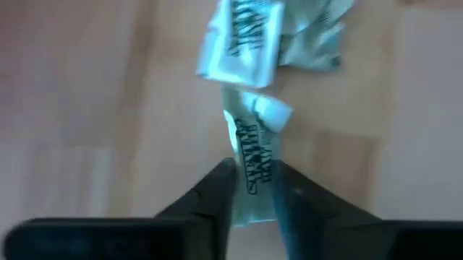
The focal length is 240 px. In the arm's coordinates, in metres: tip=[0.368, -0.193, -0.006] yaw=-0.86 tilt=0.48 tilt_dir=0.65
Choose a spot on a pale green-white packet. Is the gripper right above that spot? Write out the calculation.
Pale green-white packet: pixel (256, 113)
Where the gripper would land: (254, 173)
Offset right in the picture ≈ -0.001 m
Offset up in the picture ≈ 0.025 m
Picture right, in the arm's axes = (cos(yaw), sin(yaw)) = (cos(-0.86), sin(-0.86)) = (0.652, -0.758)
Picture up, in the arm's axes = (-sin(yaw), cos(yaw)) = (0.758, 0.652)
Move = offset right · picture right + offset up · picture up = -0.001 · (0.652, -0.758) + 0.025 · (0.758, 0.652) = (0.018, 0.017) m
Target = tip + move = (0.368, -0.193) + (0.018, 0.017) = (0.386, -0.176) m
Length of the move = √(0.018² + 0.017²) = 0.025 m
Lined up (within 0.02 m)? 0.025 ≥ 0.02, so no
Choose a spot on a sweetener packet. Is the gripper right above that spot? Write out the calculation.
Sweetener packet: pixel (239, 54)
Where the gripper would land: (254, 173)
Offset right in the picture ≈ -0.008 m
Offset up in the picture ≈ 0.050 m
Picture right, in the arm's axes = (cos(yaw), sin(yaw)) = (cos(-0.86), sin(-0.86)) = (0.652, -0.758)
Picture up, in the arm's axes = (-sin(yaw), cos(yaw)) = (0.758, 0.652)
Move = offset right · picture right + offset up · picture up = -0.008 · (0.652, -0.758) + 0.050 · (0.758, 0.652) = (0.033, 0.039) m
Target = tip + move = (0.368, -0.193) + (0.033, 0.039) = (0.401, -0.154) m
Length of the move = √(0.033² + 0.039²) = 0.051 m
Lined up (within 0.02 m)? 0.051 ≥ 0.02, so no
